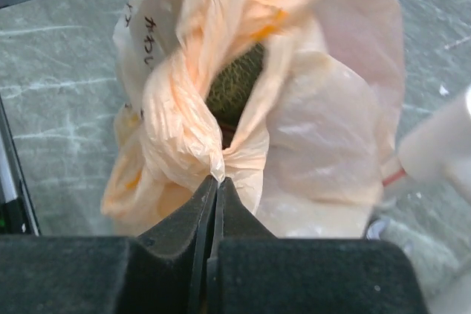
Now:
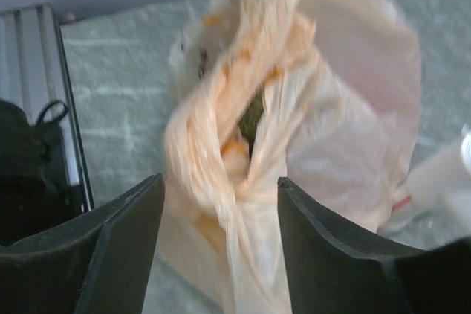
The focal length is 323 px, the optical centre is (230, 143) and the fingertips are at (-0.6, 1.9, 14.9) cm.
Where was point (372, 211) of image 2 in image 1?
[369, 184]
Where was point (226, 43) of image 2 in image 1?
[176, 5]
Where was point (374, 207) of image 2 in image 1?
[371, 180]
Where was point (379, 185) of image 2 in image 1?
[374, 154]
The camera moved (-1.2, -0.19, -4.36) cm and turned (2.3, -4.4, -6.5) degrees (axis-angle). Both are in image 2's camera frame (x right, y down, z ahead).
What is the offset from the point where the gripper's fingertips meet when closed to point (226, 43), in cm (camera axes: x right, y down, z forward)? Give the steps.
Same point in image 1: (176, 5)
Lens distortion: small
With the camera's turn undone = (176, 5) rotated by (-2.3, 4.4, 6.5) degrees = (217, 17)
Disparity in y = 17 - 43 = -26 px
Pixels from centre = 17 - 143 = -126 px
Depth = (focal length * move down - pixels from centre * move ahead) / disparity = (323 * (-0.19) - (-126) * (-4.36)) / (-26) = (-61.37 - 549.36) / (-26) = -610.73 / (-26) = 23.5 cm
Right of the camera = (x - centre x) * depth / focal length = (226 - 230) * 23.5 / 323 = -0.3 cm
Down from the camera = (y - centre y) * depth / focal length = (43 - 143) * 23.5 / 323 = -7.3 cm
From the fingertips = (right, down, depth) - fingertips = (-0.3, -7.3, 23.5) - (-0.6, 1.9, 14.9) = (0.3, -9.2, 8.6) cm
If I closed now, would that point be between the fingertips? no
